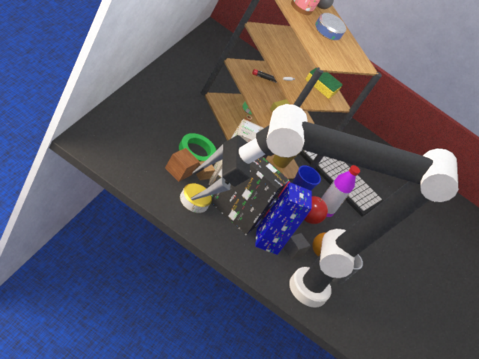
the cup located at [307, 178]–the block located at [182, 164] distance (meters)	0.43
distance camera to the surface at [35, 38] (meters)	4.00
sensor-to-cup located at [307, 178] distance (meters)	2.79
